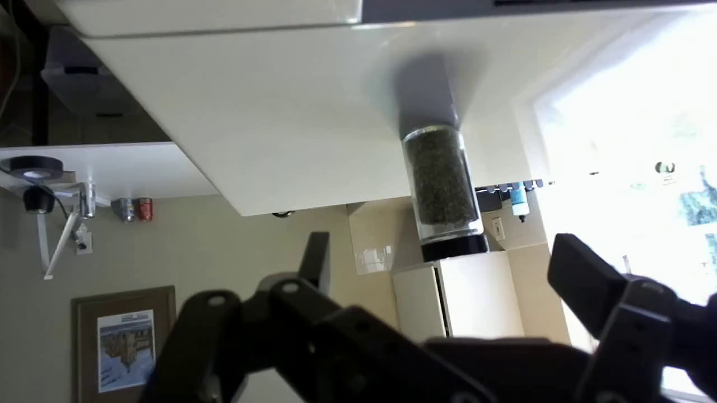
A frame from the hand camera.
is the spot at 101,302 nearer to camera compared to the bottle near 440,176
no
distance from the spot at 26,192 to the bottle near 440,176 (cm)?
roughly 212.0cm
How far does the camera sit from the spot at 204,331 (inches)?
roughly 3.8in
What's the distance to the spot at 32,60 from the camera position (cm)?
roughly 186.6cm
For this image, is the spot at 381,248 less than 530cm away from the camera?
yes
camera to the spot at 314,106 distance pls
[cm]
roughly 22.0cm
